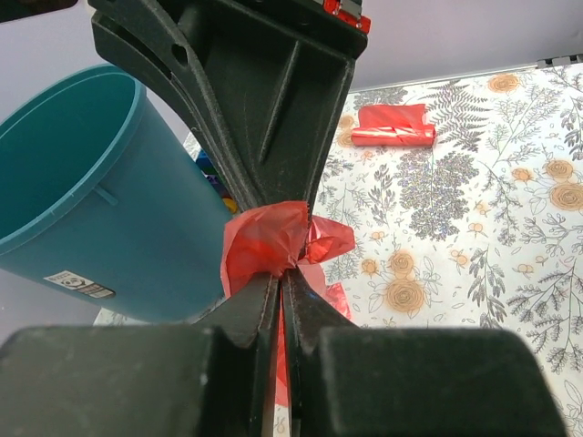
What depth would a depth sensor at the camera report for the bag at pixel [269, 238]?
12.1 cm

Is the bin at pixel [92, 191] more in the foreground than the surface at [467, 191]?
yes

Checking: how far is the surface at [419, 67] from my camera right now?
61.3 cm

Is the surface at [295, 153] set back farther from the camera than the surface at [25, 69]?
no

